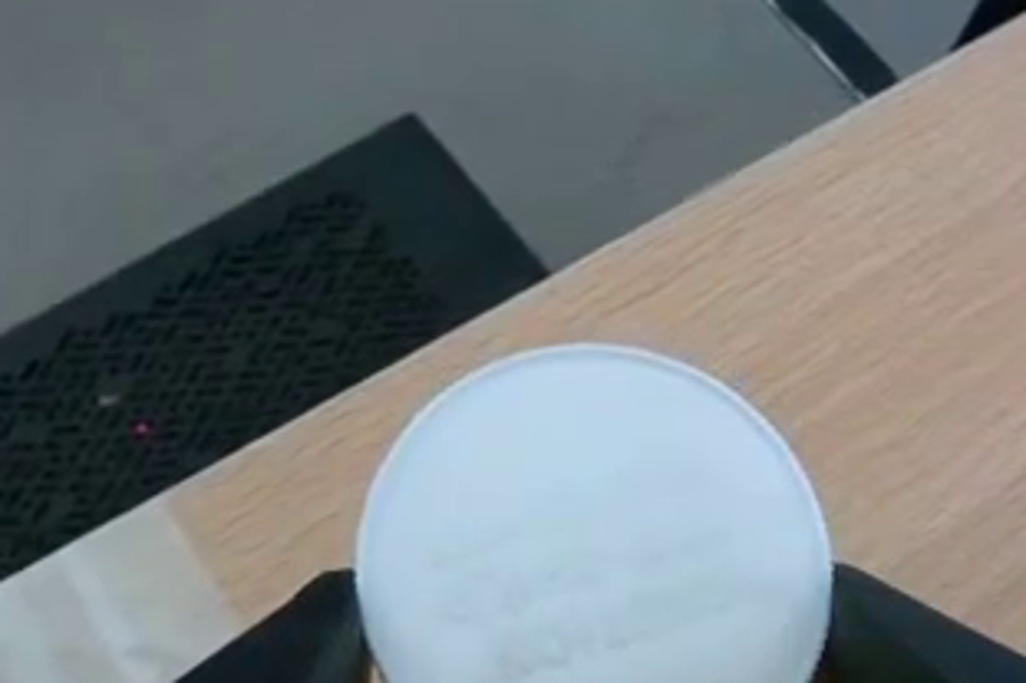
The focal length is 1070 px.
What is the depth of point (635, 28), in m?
1.502
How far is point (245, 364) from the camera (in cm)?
66.4
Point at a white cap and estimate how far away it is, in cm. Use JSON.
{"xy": [592, 546], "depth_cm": 10.0}
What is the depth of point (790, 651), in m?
0.097
